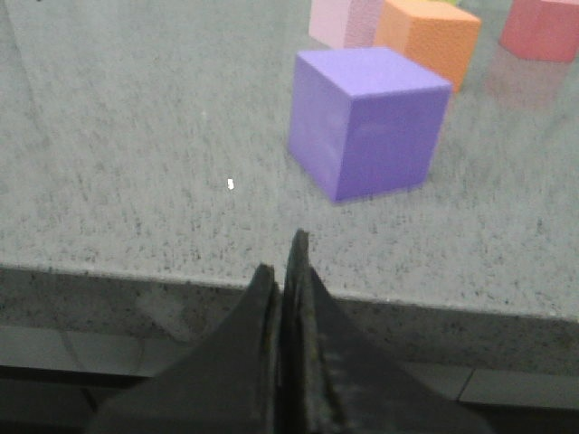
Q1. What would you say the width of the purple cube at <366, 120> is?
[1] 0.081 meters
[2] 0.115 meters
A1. [1]

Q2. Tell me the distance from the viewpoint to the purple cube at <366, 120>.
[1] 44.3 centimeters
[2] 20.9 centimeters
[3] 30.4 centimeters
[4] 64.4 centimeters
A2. [2]

